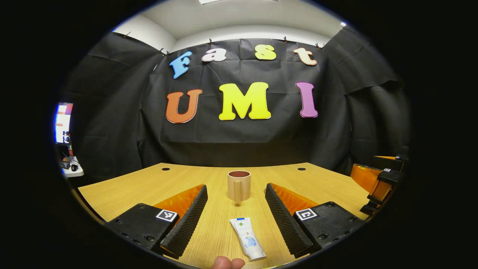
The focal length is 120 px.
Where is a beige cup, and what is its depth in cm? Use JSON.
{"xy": [238, 191], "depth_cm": 28.7}
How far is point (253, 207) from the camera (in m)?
0.28
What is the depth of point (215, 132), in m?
0.72
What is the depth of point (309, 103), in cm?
68.1
